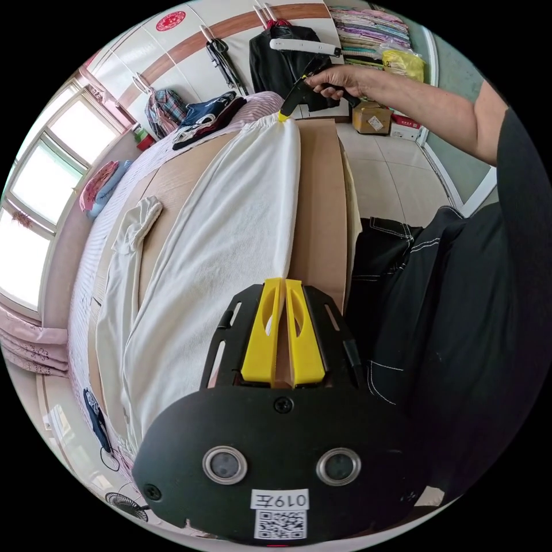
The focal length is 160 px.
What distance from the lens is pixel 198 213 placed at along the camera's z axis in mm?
313

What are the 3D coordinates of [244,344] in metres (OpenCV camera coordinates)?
(-0.017, 0.031, 0.074)

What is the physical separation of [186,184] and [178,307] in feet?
1.21

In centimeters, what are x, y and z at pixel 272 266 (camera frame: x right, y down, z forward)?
(-1.0, -1.9, 22.7)

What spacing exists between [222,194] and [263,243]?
17.7 centimetres

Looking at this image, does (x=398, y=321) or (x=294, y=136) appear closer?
(x=398, y=321)

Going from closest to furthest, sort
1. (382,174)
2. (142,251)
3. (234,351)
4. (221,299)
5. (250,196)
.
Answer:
(234,351) < (221,299) < (250,196) < (142,251) < (382,174)

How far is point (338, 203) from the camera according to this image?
239 millimetres

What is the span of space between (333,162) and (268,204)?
0.17 meters

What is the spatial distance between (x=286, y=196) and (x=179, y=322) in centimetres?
28.2

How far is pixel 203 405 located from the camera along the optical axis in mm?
44

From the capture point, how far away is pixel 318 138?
30.4cm

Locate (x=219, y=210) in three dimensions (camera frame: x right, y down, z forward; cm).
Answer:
(-12.2, -14.1, 29.7)

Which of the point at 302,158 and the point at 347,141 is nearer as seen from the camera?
the point at 302,158

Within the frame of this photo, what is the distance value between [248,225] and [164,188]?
1.500ft

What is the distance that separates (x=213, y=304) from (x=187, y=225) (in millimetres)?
199

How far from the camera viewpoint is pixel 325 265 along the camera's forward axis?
0.22m

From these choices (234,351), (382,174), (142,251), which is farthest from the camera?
(382,174)

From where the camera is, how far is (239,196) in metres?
0.29

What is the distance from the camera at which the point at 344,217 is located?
0.23 m

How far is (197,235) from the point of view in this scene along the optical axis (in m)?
0.29

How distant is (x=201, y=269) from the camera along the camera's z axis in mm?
266

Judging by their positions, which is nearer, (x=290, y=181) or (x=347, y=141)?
(x=290, y=181)
